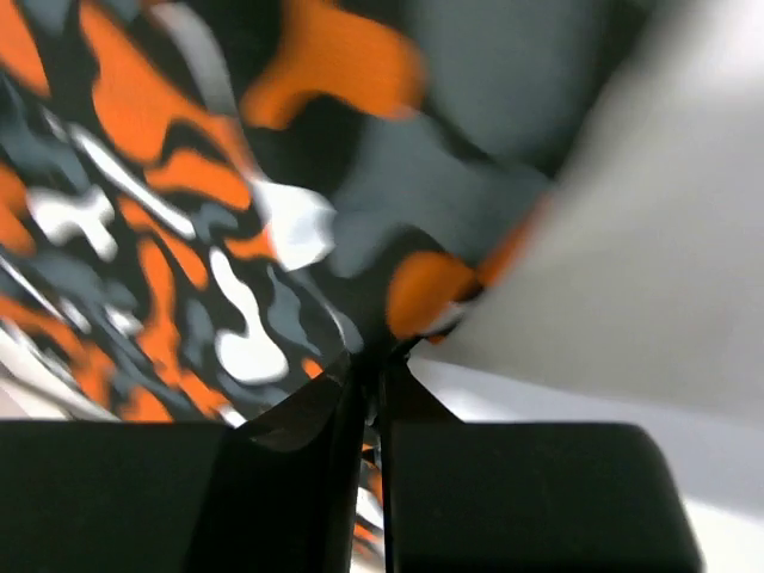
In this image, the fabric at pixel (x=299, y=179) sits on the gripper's left.
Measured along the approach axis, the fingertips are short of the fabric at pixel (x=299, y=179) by 17 mm.
